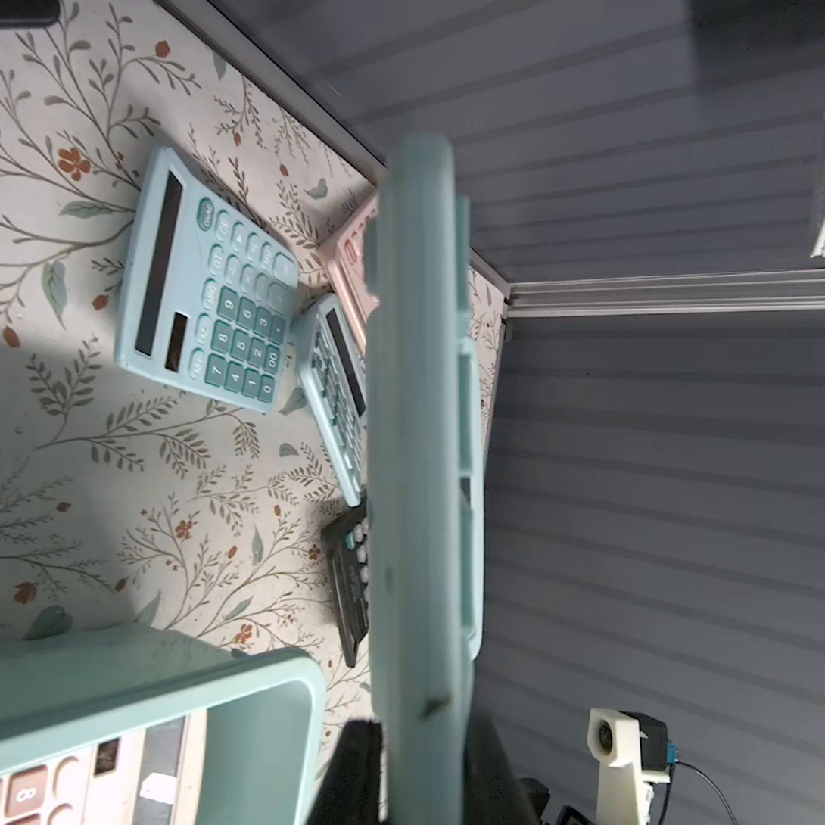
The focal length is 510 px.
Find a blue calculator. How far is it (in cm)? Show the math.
Pixel: (207, 294)
Edges: (187, 390), (231, 205)
Size in pixels = √((231 - 187)² + (390 - 205)²) = 190 px
Physical size ≈ 11.4 cm
Distance = focal length × physical size / size in pixels = 510 × 11.4 / 190 = 30.6 cm
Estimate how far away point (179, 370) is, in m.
0.314
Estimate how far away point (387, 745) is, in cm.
6.8
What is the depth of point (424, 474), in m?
0.064
